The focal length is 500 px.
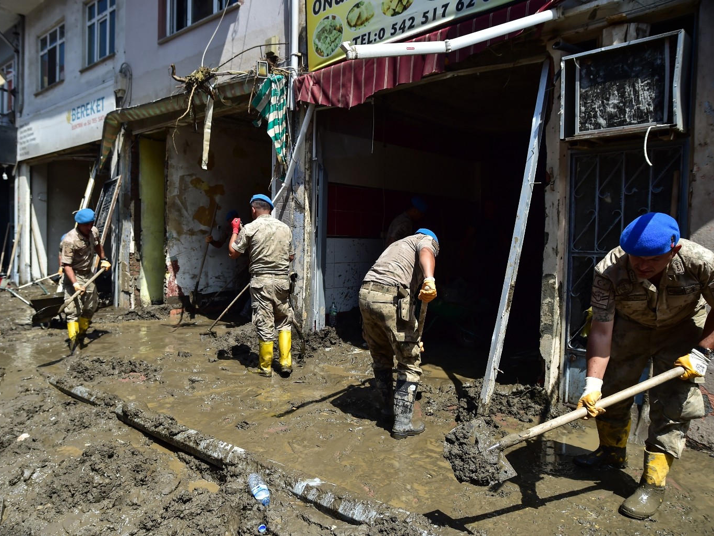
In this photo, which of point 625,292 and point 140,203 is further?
point 140,203

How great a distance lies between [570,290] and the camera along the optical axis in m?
4.32

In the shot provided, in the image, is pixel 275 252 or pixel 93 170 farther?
pixel 93 170

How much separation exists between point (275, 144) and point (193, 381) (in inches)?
129

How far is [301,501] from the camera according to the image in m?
2.97

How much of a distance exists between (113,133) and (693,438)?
395 inches

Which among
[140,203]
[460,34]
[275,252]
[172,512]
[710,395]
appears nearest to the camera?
[172,512]

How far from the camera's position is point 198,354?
6374 millimetres

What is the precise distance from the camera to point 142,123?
9.15 metres

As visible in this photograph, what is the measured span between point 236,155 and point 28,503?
7491 millimetres

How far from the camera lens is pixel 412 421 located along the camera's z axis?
4.15m

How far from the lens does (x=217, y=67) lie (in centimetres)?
754

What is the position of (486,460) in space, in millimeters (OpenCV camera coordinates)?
(743, 1104, 2880)

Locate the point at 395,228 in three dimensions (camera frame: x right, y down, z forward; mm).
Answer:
(495, -514, 6470)

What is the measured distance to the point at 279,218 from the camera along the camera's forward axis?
6890 mm

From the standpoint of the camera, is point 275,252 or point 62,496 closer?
point 62,496

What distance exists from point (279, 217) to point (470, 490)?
4.70m

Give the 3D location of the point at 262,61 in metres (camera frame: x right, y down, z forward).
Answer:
(-1.29, -2.79, 6.70)

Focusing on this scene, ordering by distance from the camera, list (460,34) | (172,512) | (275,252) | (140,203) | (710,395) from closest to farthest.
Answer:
(172,512) < (710,395) < (460,34) < (275,252) < (140,203)

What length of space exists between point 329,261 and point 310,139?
1.68 metres

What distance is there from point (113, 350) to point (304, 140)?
3.79 meters

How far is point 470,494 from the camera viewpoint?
3025mm

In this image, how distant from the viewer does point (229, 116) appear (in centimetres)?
877
